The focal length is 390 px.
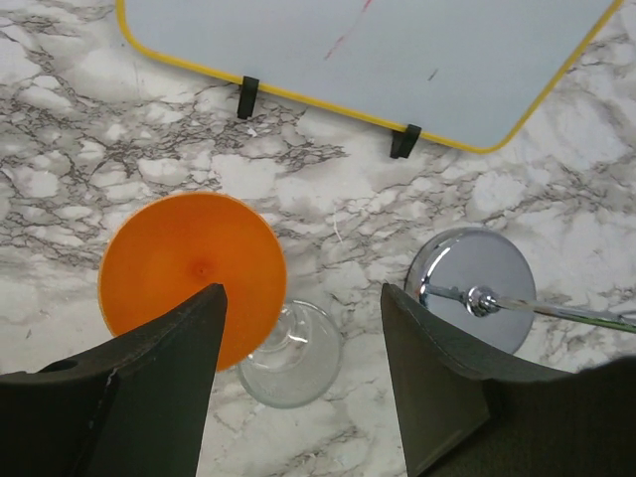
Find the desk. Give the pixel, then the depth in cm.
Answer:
(60, 149), 30.8 cm

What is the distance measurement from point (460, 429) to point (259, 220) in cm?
13.8

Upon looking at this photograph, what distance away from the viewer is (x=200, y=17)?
0.284 m

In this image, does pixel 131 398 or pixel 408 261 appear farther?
pixel 408 261

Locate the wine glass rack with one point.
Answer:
(472,298)

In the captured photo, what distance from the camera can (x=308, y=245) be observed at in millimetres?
360

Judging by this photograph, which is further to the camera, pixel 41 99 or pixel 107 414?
pixel 41 99

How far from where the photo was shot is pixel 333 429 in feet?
1.190

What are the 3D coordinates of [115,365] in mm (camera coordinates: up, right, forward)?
(-24, -40, 75)

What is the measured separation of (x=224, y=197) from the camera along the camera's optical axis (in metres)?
0.180

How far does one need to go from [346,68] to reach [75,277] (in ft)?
0.905

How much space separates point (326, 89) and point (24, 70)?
23.9cm

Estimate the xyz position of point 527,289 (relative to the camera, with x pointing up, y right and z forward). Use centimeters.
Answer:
(-4.8, 21.1, 39.7)

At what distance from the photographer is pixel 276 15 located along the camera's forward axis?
285mm

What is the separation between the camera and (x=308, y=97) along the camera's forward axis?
0.334 metres

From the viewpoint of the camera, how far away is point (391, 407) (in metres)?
0.379

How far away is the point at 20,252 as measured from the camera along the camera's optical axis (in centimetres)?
29.8

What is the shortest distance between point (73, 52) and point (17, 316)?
0.214 m

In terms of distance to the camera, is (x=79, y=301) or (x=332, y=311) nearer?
(x=79, y=301)
